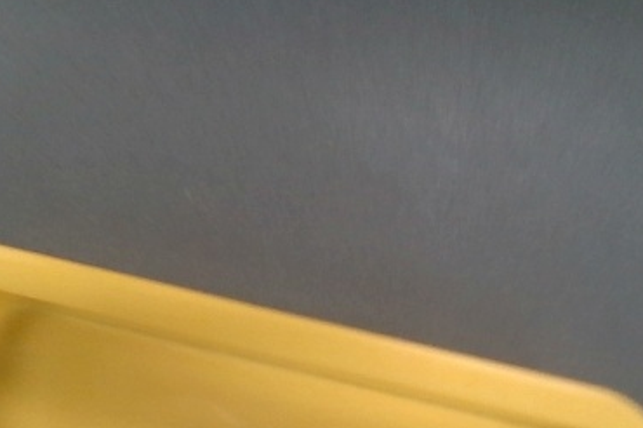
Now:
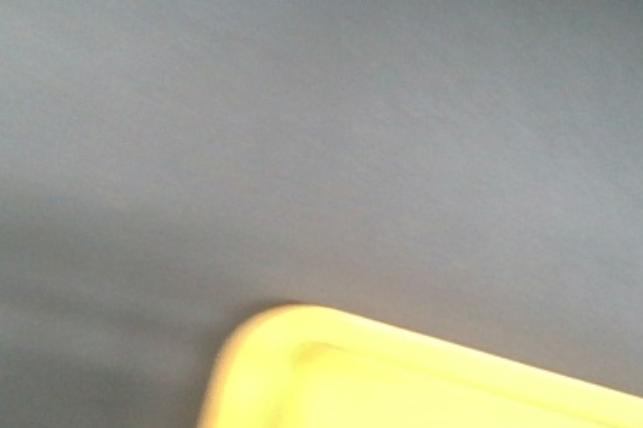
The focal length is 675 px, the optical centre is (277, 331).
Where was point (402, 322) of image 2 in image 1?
[127, 270]
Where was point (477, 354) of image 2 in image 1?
[188, 292]
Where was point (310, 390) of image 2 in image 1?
[25, 364]
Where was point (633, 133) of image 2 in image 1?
[382, 9]
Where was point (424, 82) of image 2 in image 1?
out of view
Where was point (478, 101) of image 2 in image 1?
out of view
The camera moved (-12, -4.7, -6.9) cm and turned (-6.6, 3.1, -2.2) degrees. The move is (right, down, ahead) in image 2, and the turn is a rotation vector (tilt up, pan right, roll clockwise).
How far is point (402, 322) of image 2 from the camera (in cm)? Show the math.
Match in image 1: (127, 270)
Lens distortion: small
Corrected for the turn = (127, 270) rotated by (6.6, -3.1, 2.2) degrees = (89, 182)
Disparity in x = 89 − 402 = -313 px
Pixels from centre = 89 − 277 = -188 px
Depth = (focal length × move right − pixels from centre × move ahead) ÷ disparity = (675 × (-12) − (-188) × (-6.9)) ÷ (-313) = (-8100 − 1297.2) ÷ (-313) = -9397.2 ÷ (-313) = 30.0 cm
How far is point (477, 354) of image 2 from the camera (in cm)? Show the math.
Match in image 1: (188, 292)
Lens distortion: small
Corrected for the turn = (188, 292) rotated by (6.6, -3.1, 2.2) degrees = (152, 208)
Disparity in x = 152 − 477 = -325 px
Pixels from centre = 152 − 277 = -125 px
Depth = (focal length × move right − pixels from centre × move ahead) ÷ disparity = (675 × (-12) − (-125) × (-6.9)) ÷ (-325) = (-8100 − 862.5) ÷ (-325) = -8962.5 ÷ (-325) = 27.6 cm
